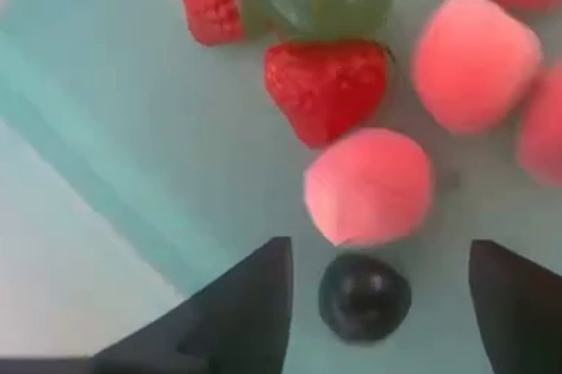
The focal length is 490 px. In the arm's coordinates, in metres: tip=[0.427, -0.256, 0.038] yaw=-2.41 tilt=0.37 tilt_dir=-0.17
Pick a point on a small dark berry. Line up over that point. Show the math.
Small dark berry: pixel (364, 297)
Where the gripper would land: (406, 246)
Error right in the picture: about -0.009 m
Error up in the picture: about -0.012 m
Picture right, in the arm's axes = (cos(yaw), sin(yaw)) = (cos(-2.41), sin(-2.41)) = (-0.744, -0.668)
Picture up, in the arm's axes = (-sin(yaw), cos(yaw)) = (0.668, -0.744)
Move = error right * picture right + error up * picture up = -0.009 * (-0.744, -0.668) + (-0.012) * (0.668, -0.744) = (-0.001, 0.015) m
New position = tip + move = (0.427, -0.256) + (-0.001, 0.015) = (0.426, -0.241) m
Length of the move = sqrt((-0.001)^2 + 0.015^2) = 0.015 m
Lined up before moving (within 0.02 m)? 0.015 < 0.02, so yes
